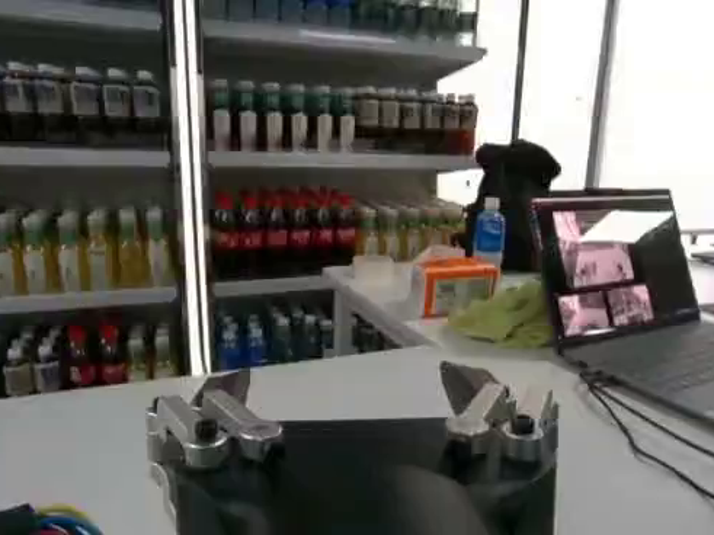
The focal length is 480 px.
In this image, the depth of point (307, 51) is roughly one hundred forty-five centimetres.
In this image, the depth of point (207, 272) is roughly one hundred twenty-two centimetres.
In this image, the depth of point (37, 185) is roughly one hundred forty-two centimetres.
